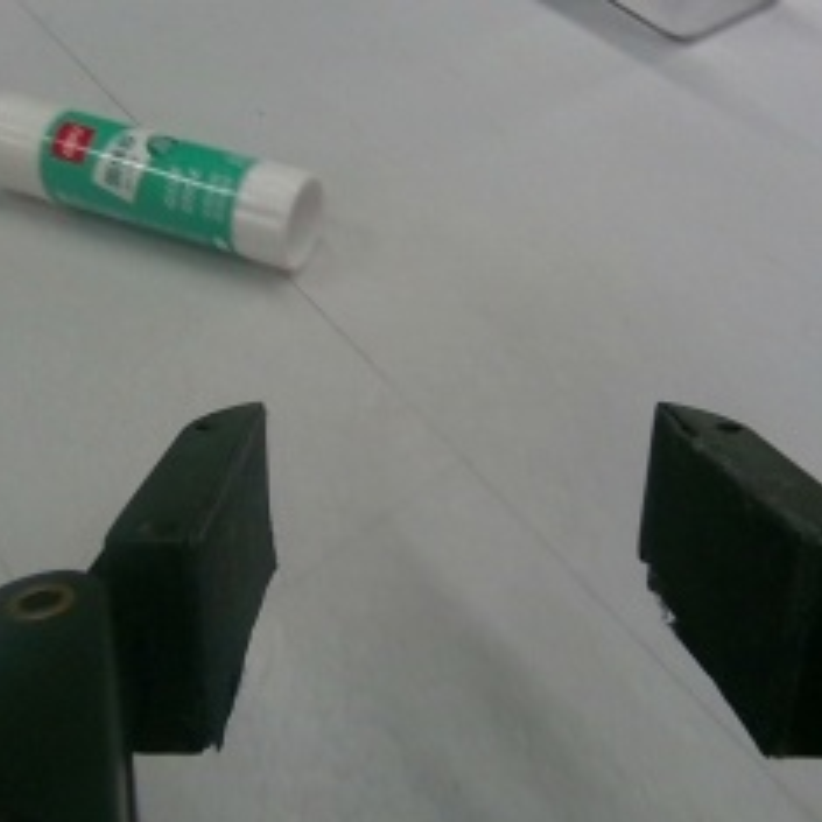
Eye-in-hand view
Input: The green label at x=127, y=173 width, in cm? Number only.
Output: 2.3
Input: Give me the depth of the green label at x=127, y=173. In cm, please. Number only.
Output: 19.1
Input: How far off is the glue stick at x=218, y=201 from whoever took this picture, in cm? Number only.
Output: 18.6
